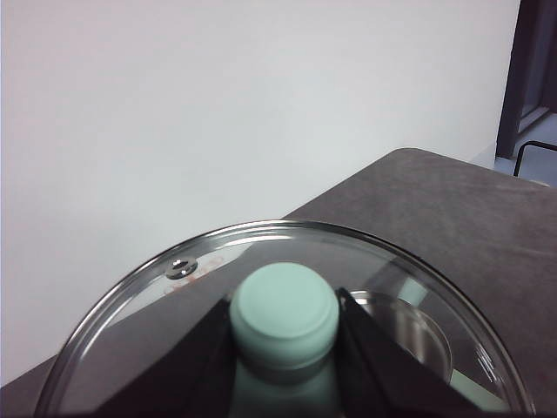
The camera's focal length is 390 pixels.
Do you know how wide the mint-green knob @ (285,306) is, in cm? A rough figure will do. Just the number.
3

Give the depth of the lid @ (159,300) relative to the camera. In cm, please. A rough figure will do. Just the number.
16

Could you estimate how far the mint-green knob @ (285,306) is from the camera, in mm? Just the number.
104

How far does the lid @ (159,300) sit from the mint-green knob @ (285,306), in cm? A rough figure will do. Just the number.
8

